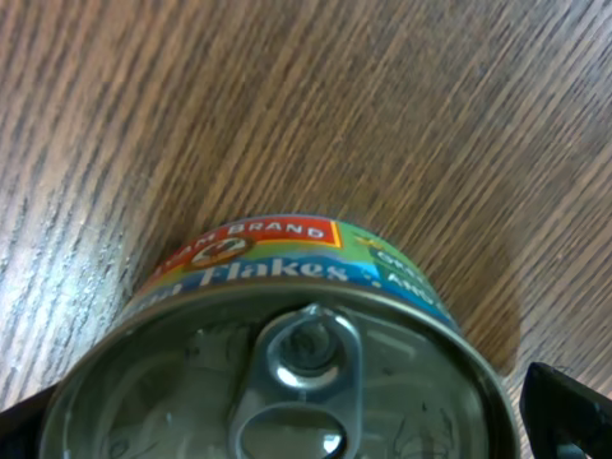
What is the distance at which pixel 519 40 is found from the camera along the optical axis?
0.244 ft

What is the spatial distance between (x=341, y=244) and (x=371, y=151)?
0.067ft

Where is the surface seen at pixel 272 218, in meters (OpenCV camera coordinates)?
(-0.007, -0.002, 0.084)

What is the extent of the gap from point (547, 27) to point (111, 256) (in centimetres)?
9.8

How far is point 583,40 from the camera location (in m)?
0.07

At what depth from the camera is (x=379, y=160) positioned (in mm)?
82

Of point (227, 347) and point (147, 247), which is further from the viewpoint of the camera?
point (147, 247)

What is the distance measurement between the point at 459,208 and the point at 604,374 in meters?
0.06

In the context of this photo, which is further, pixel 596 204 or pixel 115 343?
pixel 596 204

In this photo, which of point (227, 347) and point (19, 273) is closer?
point (227, 347)

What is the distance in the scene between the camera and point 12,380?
0.10m

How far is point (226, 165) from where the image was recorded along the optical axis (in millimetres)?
83

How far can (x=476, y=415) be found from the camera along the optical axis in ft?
0.23

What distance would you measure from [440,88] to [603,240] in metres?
0.05

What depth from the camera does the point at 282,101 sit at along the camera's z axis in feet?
0.26

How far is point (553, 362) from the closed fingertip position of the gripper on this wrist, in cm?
5.8

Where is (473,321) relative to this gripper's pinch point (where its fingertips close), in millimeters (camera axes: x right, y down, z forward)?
(36, -13, 1)

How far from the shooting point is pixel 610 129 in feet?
0.26

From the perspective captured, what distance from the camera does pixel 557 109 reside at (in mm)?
79

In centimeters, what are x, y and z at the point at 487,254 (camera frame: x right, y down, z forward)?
(4.0, 0.5, 8.9)

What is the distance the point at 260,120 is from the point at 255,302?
36 mm

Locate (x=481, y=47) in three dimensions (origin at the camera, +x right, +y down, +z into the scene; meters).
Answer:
(0.033, -0.034, 0.075)

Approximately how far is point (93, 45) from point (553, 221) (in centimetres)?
9.8

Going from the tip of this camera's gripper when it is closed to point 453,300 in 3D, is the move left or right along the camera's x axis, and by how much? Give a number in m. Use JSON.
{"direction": "right", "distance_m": 0.030}
